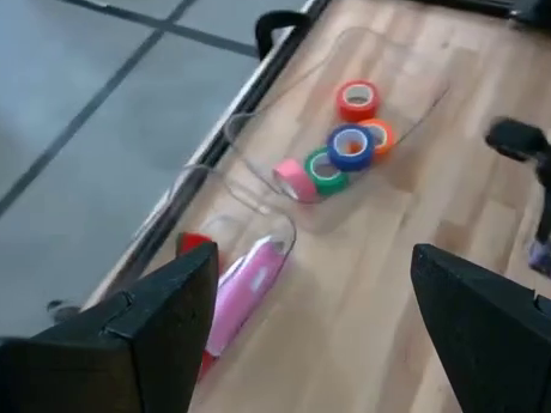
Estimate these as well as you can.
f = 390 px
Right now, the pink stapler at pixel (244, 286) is 12 in from the gripper tips.
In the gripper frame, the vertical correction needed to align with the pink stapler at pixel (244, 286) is 6 in down.
